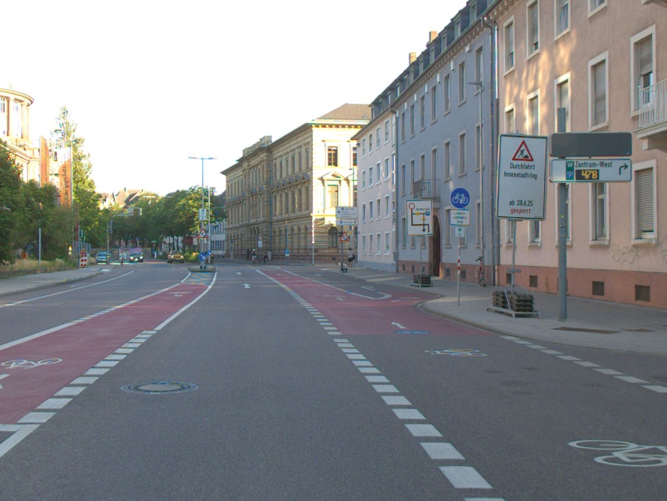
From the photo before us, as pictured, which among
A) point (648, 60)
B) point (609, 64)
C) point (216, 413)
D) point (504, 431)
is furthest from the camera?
point (609, 64)

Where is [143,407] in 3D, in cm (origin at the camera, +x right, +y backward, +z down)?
(-186, -775, 146)

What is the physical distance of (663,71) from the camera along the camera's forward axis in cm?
2129

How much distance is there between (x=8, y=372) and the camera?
33.4 ft

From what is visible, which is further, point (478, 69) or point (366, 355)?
point (478, 69)

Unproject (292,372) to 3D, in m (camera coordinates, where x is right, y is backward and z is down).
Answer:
(-0.53, -10.16, 1.47)

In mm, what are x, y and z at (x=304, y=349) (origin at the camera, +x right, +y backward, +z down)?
(-450, -12665, 1482)

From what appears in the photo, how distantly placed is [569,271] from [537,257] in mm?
3188

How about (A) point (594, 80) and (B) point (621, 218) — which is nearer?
(B) point (621, 218)

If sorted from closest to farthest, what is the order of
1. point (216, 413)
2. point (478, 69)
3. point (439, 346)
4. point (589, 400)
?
1. point (216, 413)
2. point (589, 400)
3. point (439, 346)
4. point (478, 69)

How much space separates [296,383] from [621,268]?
17001mm

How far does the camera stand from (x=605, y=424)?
24.1 feet

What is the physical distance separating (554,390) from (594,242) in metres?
17.4

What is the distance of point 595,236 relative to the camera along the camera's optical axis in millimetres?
25601

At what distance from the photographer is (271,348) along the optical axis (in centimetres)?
1252

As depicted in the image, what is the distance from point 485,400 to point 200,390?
118 inches

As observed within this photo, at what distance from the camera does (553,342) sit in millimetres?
14350

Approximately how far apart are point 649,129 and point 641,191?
3.50 metres

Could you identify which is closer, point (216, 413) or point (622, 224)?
point (216, 413)

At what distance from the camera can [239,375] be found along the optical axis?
974 cm

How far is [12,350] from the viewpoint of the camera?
12469 mm

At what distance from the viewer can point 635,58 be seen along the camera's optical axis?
22.8 meters

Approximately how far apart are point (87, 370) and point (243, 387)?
7.74ft
